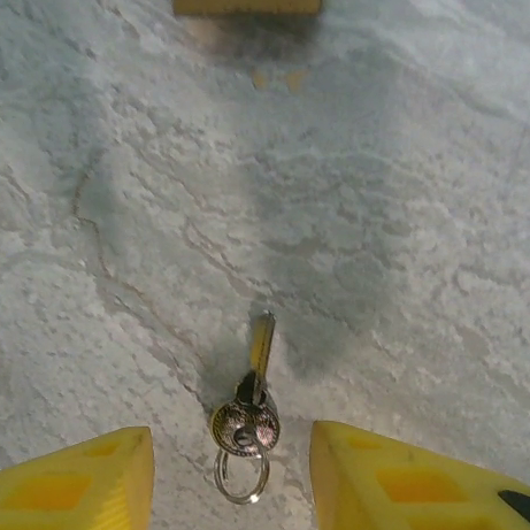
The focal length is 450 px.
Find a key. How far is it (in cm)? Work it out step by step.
Position in the image: (245, 425)
Endpoints: (218, 409), (275, 407)
Span in pixels = sqrt((275 - 218)^2 + (409 - 407)^2) = 57 px
True span ≈ 1.3 cm
Depth = focal length * true span / span in pixels = 450 * 1.3 / 57 = 10.3 cm
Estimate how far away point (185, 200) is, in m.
0.102
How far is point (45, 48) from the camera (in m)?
0.105
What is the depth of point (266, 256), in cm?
9.9
